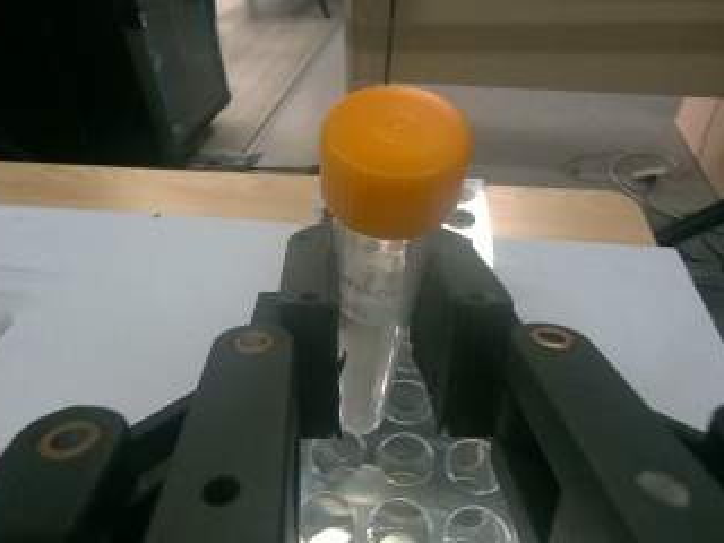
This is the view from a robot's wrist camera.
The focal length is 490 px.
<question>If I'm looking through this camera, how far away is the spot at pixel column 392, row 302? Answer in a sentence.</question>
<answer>The spot at pixel column 392, row 302 sits 8 cm from the camera.</answer>
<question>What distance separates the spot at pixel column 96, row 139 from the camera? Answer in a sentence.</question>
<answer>Relative to the camera, the spot at pixel column 96, row 139 sits at a depth of 140 cm.</answer>
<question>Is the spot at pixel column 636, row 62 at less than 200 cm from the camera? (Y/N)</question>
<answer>Y</answer>
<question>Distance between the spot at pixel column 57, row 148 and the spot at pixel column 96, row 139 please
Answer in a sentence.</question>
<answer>The segment joining the spot at pixel column 57, row 148 and the spot at pixel column 96, row 139 has a length of 11 cm.</answer>
